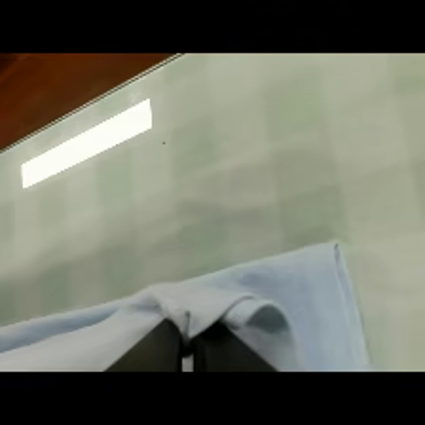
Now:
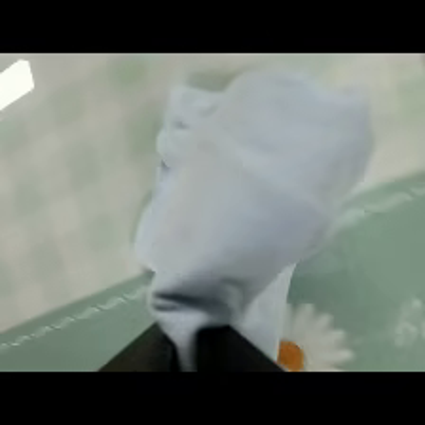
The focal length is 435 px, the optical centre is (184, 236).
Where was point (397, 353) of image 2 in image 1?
out of view
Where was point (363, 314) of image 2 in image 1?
out of view
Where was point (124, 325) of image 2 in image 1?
out of view
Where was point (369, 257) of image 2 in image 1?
out of view
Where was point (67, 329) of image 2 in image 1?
out of view
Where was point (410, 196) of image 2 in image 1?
out of view
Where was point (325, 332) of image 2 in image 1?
out of view
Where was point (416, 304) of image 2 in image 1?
out of view
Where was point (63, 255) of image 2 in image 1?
out of view
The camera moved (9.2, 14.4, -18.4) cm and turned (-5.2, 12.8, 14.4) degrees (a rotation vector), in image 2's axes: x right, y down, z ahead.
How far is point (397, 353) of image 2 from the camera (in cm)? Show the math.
In image 1: out of view, so can't triangulate
Depth by eye: about 37.9 cm
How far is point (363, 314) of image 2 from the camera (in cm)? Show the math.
In image 1: out of view, so can't triangulate
Depth by eye: about 38.5 cm
